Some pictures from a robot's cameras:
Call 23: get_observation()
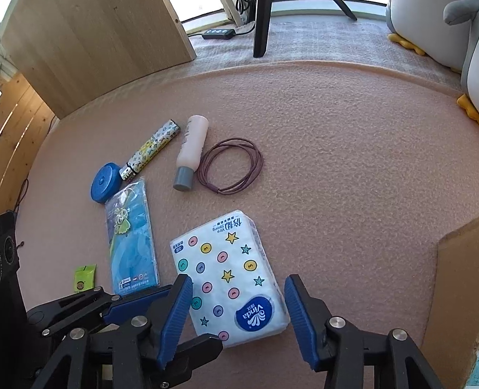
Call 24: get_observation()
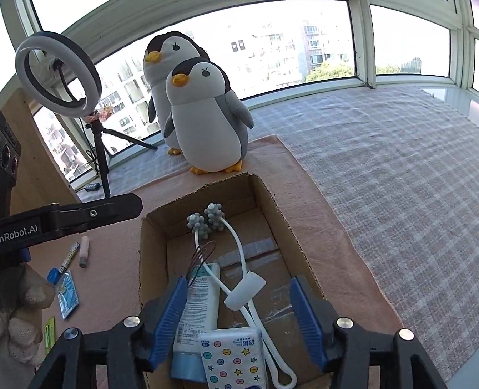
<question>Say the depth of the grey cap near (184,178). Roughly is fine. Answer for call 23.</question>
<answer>7 inches</answer>
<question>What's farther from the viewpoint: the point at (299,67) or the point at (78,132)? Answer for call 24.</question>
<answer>the point at (299,67)</answer>
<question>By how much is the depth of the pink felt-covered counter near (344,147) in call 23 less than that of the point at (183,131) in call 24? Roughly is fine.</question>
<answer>8 inches</answer>
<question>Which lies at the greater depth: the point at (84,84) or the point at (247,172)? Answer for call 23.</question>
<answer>the point at (84,84)</answer>
